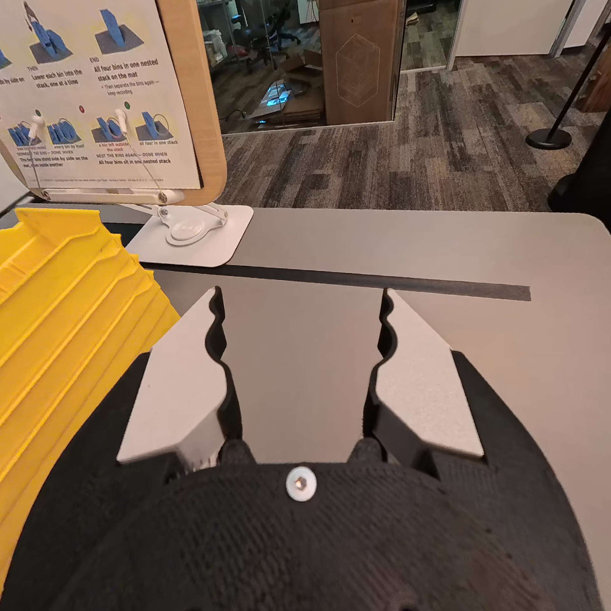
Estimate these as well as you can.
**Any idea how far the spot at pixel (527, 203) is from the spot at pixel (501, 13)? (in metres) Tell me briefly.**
2.66 meters or so.

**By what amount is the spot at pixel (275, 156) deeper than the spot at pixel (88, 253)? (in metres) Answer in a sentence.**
I'd say 1.96 meters.

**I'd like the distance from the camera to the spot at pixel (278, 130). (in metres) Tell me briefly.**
2.48 meters or so.

